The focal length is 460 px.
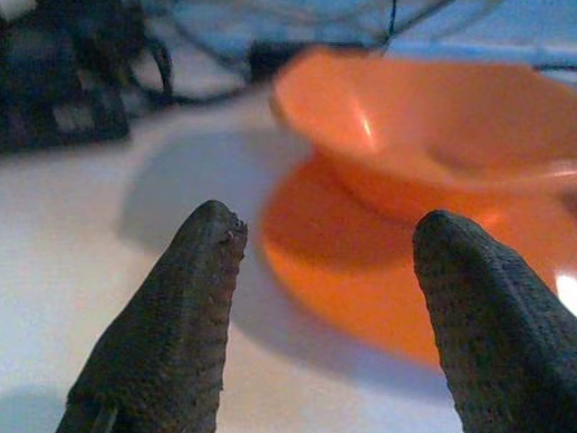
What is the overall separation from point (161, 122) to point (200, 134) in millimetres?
43

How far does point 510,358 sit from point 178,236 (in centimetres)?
6.0

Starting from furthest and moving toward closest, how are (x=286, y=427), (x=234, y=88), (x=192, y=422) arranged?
(x=234, y=88), (x=286, y=427), (x=192, y=422)

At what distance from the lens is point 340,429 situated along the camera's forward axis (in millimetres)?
157

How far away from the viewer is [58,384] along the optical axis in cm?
16.9

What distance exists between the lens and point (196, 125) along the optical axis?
36.7 centimetres

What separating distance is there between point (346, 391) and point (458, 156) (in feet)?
0.669

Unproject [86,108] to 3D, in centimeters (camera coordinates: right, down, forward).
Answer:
(-15.2, -8.1, 33.7)

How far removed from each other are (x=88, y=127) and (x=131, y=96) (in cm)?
5.9

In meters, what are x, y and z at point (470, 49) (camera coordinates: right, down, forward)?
(0.212, -0.194, 0.518)

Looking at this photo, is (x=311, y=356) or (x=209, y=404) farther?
(x=311, y=356)

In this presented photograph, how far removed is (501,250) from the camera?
3.06 inches

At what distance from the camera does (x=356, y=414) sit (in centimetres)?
16.2

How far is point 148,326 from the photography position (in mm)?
65

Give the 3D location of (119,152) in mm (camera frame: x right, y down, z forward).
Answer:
(-123, -46, 329)

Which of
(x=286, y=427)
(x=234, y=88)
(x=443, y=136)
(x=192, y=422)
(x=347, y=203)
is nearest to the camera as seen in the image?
(x=192, y=422)

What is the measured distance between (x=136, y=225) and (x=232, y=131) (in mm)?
137

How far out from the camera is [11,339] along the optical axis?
0.609 ft

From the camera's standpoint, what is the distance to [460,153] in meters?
0.314

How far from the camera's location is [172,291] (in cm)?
7.0

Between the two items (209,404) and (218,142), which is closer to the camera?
(209,404)

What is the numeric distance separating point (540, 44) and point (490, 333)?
560mm

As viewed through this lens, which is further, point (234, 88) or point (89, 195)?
point (234, 88)
